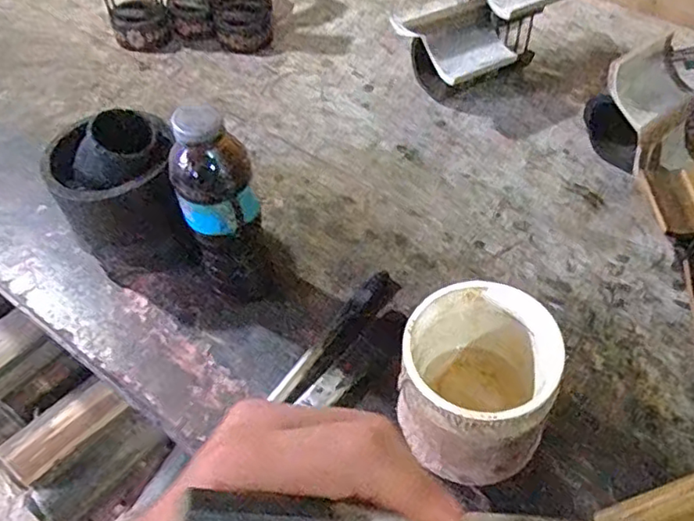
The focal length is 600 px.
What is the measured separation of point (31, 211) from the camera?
0.604 meters

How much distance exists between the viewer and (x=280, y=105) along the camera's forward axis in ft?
2.255

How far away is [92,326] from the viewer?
523mm

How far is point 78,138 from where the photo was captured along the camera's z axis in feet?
1.607

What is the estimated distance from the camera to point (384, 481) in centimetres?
19.7

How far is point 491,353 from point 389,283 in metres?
0.122

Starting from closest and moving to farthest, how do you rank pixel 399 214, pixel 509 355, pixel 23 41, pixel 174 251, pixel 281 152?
pixel 509 355 → pixel 174 251 → pixel 399 214 → pixel 281 152 → pixel 23 41

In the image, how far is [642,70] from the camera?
0.547 meters

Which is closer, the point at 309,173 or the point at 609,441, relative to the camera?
the point at 609,441

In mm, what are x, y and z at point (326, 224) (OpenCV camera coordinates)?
(-19, -35, 579)

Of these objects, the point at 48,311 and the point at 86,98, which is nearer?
the point at 48,311

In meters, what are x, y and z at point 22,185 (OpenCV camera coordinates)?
(-0.325, -0.075, 0.626)

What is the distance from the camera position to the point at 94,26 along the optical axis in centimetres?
80.6

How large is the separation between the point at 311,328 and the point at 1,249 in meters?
0.303

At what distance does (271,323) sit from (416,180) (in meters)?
0.211

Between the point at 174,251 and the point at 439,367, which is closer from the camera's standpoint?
the point at 439,367

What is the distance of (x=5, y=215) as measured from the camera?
60.6 centimetres

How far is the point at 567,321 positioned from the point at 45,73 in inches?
24.77

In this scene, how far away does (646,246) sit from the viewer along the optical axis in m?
0.541

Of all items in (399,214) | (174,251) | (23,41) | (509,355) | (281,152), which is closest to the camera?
(509,355)

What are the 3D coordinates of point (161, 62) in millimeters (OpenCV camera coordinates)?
(-221, -236, 738)

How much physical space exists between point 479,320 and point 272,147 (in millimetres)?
336

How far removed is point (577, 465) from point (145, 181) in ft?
1.290
